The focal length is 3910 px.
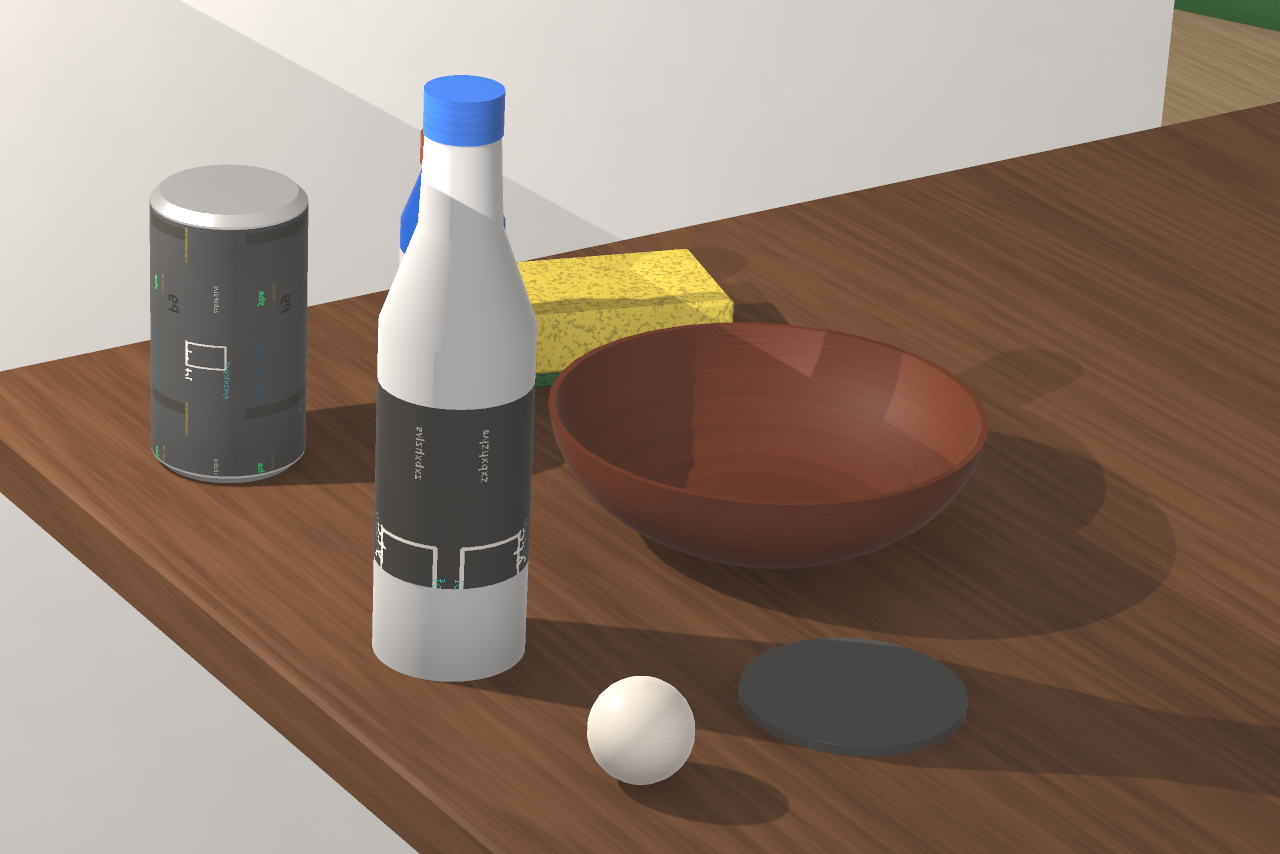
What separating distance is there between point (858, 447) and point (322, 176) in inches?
22.51

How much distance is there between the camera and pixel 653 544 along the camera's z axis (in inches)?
63.89

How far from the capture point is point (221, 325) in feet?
5.324

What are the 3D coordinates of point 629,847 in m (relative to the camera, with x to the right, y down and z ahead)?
(-0.004, 0.150, 1.400)

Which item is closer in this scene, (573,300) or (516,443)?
(516,443)

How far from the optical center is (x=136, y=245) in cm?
211.4

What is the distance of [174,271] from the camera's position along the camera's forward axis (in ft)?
5.315

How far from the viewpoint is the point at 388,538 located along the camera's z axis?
1.493 meters

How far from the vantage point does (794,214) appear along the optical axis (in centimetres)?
197.1

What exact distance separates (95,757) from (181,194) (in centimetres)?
67.7

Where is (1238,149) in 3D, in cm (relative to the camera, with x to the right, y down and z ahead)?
(31.9, -14.8, 208.7)

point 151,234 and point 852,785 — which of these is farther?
point 151,234

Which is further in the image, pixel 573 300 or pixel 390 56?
pixel 390 56

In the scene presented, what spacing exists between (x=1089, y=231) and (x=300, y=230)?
0.501 m

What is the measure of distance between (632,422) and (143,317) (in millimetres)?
530

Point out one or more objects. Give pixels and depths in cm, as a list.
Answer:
- bowl (766,440): 169.5 cm
- ball (641,730): 141.8 cm

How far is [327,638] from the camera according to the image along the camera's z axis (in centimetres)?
153.4

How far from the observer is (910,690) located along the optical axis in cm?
150.8
